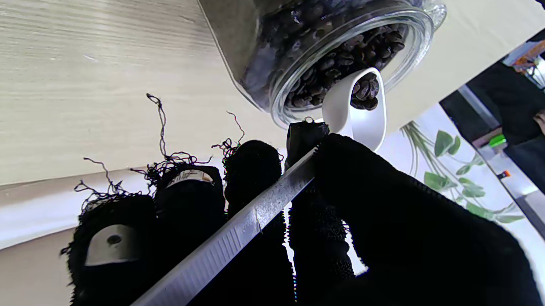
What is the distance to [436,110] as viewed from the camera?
962mm

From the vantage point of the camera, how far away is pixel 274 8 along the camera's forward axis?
126mm

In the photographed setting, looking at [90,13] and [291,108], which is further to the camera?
[90,13]

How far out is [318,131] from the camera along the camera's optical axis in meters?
0.116

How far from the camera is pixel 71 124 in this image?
28.8 cm

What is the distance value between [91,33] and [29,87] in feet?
0.263

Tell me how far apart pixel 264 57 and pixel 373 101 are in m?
0.060

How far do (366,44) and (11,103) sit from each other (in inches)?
11.80

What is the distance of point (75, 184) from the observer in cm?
37.0

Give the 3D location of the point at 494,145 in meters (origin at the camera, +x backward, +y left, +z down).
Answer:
(-2.479, -1.900, -0.070)

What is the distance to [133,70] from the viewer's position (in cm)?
26.1

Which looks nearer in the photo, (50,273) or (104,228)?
(104,228)

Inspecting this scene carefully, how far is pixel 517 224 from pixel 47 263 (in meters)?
1.126

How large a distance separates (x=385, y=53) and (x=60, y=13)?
8.91 inches

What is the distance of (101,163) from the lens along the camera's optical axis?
37.5 centimetres

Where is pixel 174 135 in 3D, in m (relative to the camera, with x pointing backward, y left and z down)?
(-0.390, 0.140, -0.025)

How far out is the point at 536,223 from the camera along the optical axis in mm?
2484

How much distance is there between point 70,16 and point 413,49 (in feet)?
0.773

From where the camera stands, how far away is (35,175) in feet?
1.102

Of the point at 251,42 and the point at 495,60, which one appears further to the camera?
the point at 495,60

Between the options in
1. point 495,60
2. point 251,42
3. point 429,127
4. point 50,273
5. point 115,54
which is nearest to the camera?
point 251,42

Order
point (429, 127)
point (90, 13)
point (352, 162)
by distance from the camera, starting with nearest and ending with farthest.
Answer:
point (352, 162) → point (90, 13) → point (429, 127)

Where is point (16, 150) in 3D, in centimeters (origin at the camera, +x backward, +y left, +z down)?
(-28.5, 28.1, -0.2)
